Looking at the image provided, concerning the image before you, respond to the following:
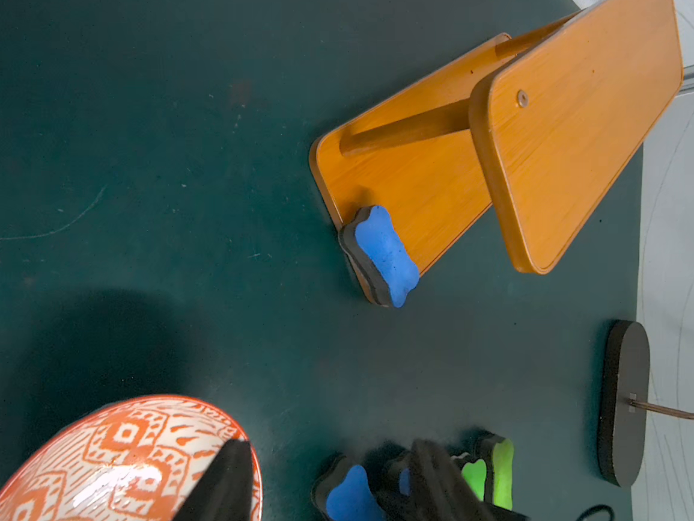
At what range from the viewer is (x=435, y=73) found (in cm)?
35.3

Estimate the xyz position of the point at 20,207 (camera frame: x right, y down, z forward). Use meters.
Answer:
(-0.155, -0.024, 0.184)

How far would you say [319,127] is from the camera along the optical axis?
0.287 meters

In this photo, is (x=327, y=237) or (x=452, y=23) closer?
(x=327, y=237)

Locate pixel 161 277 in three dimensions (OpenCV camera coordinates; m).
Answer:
(-0.105, 0.008, 0.224)

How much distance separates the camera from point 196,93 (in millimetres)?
232

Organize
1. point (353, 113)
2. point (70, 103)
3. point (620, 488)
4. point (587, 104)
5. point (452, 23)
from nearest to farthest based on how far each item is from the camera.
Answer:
point (70, 103)
point (587, 104)
point (353, 113)
point (452, 23)
point (620, 488)

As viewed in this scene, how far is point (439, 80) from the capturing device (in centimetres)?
35.5

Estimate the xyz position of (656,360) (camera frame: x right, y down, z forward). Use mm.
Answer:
(500, 149, 682)

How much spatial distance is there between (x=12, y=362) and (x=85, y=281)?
0.145 feet

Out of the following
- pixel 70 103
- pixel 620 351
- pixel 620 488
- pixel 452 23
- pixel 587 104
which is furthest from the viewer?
pixel 620 488

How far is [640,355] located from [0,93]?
30.33 inches

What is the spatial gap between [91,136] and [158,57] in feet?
0.186

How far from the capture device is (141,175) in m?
0.216

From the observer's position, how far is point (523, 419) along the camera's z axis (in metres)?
0.461

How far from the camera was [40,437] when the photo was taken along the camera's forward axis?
19.4 centimetres

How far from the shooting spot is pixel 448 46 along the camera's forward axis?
37.3 cm

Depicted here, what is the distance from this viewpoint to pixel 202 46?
233 millimetres

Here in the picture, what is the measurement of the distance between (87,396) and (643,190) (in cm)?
83.7

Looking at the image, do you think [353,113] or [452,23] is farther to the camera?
[452,23]

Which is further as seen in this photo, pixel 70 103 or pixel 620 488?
pixel 620 488

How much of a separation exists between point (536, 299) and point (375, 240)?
283mm

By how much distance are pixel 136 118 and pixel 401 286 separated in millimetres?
196
